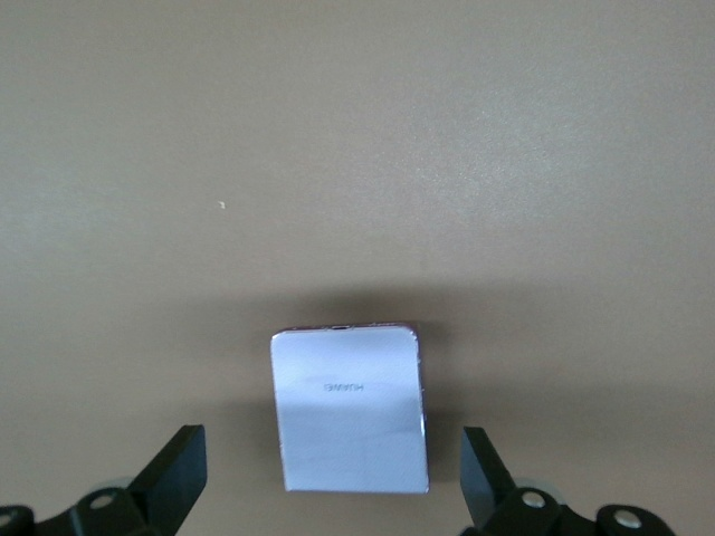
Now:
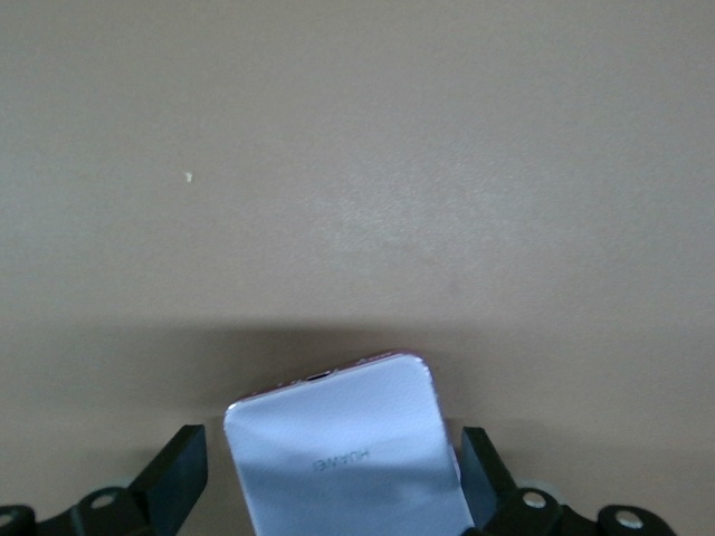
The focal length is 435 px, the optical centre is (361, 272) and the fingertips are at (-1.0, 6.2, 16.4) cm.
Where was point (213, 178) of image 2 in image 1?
[239, 203]
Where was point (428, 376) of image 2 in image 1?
[416, 346]
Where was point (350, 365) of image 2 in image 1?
[363, 325]
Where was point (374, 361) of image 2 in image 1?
[381, 326]
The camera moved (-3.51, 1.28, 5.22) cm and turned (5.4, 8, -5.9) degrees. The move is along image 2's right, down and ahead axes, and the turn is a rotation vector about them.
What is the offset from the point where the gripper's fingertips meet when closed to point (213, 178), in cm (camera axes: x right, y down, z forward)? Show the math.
In image 1: (239, 203)
Lens distortion: small
Without the rotation = (239, 203) rotated by (-5.4, -8, 5.9) degrees = (178, 226)
Disparity in y = 226 - 178 = 48 px
Pixels from centre = 226 - 272 = -46 px
Depth = (focal length * move down - pixels from centre * move ahead) / disparity = (435 * 1.28 - (-46) * 5.22) / 48 = (556.8 - (-240.12)) / 48 = 796.92 / 48 = 16.6 cm
Right of the camera = (x - centre x) * depth / focal length = (213 - 361) * 16.6 / 435 = -5.6 cm
Down from the camera = (y - centre y) * depth / focal length = (178 - 272) * 16.6 / 435 = -3.6 cm
Offset = (right, down, depth) - fingertips = (-5.6, -3.6, 16.6) - (-1.0, 6.2, 16.4) = (-4.6, -9.8, 0.2) cm
Is that point where the fingertips would close? no
